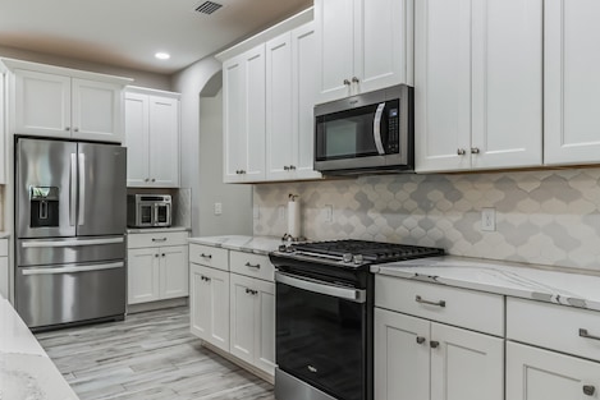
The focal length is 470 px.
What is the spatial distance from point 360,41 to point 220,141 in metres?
3.18

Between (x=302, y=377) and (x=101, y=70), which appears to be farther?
(x=101, y=70)

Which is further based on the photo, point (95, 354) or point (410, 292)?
point (95, 354)

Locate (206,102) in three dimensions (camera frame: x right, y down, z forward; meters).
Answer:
(-1.06, -1.11, 5.44)

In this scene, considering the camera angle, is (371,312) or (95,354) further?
(95,354)

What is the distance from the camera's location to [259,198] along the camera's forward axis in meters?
4.22

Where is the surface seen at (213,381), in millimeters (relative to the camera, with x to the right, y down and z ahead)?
(-585, 1236, 3229)

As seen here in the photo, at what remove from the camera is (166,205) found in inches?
211

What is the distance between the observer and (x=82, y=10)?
4.02 metres

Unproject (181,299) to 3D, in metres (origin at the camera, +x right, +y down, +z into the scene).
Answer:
(-1.36, 1.15, 5.50)

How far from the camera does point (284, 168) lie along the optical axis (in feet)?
10.9

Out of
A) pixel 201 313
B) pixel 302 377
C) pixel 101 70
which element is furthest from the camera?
pixel 101 70

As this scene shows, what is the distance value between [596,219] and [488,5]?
1.06 meters

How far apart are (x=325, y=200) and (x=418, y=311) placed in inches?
61.7

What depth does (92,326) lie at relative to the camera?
4.72 meters

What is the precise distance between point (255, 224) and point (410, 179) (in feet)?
6.08

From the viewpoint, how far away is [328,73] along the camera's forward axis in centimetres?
283

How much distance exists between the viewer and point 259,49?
11.7 ft

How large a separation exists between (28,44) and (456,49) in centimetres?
445

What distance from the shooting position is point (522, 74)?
193 centimetres

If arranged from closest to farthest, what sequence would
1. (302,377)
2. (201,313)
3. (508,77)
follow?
(508,77)
(302,377)
(201,313)

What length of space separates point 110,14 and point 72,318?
2.80 metres

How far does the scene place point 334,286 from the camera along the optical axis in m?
2.34
